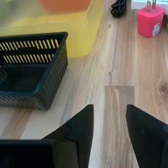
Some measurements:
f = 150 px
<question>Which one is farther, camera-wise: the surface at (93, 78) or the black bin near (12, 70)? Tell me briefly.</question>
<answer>Farther: the black bin near (12, 70)</answer>
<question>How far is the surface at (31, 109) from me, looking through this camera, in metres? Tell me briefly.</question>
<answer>Maybe 0.209 m.</answer>
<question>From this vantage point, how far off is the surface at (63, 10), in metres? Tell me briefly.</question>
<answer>Depth: 0.383 m.</answer>
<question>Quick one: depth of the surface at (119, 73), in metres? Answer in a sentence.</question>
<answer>The camera is 0.215 m from the surface at (119, 73).</answer>
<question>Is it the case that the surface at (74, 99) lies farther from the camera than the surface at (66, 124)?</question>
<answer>Yes</answer>
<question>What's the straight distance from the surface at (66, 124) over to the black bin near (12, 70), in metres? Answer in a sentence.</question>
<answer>They're about 0.235 m apart.</answer>
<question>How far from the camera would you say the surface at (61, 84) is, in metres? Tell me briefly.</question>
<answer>Looks like 0.229 m.</answer>
